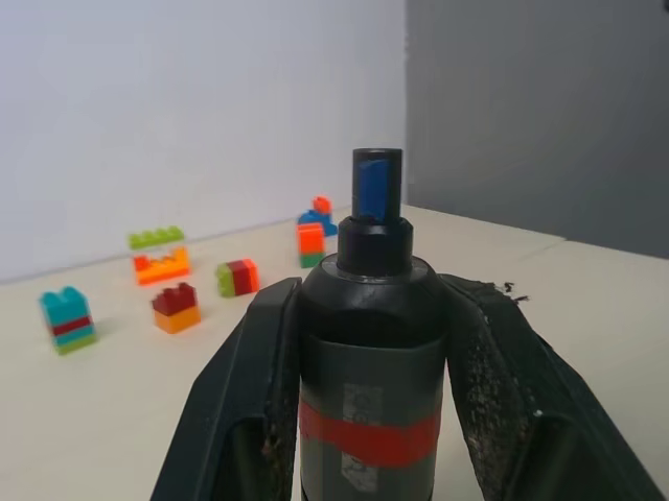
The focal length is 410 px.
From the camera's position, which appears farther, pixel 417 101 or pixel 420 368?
pixel 417 101

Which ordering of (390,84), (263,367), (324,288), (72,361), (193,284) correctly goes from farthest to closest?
1. (390,84)
2. (193,284)
3. (72,361)
4. (324,288)
5. (263,367)

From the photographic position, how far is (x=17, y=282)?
1.671ft

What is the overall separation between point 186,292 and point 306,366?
307 millimetres

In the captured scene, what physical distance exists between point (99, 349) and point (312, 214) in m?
0.348

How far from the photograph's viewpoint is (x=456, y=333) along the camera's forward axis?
0.275 ft

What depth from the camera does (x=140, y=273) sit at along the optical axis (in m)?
0.475

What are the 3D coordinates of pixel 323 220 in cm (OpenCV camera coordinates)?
(-1.3, -5.1, 61.4)

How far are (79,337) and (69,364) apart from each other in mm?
27

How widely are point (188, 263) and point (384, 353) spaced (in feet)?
1.653

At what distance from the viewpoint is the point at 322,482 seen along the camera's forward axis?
0.093 meters

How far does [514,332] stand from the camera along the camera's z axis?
0.227ft

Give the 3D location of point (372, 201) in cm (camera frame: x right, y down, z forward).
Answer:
(0.8, -1.1, 8.4)

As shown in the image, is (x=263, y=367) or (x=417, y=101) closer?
(x=263, y=367)

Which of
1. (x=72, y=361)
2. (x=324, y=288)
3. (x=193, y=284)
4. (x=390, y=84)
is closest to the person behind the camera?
(x=324, y=288)

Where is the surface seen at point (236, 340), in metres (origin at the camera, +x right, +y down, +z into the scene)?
(-0.017, 0.015, 0.073)

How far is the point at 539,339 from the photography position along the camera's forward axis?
6.8 centimetres

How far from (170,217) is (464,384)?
60.0cm

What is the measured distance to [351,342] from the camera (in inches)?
3.23

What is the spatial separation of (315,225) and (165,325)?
0.219 m

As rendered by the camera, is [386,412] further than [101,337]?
No

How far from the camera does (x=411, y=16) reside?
774 millimetres

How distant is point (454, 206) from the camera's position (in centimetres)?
78.8
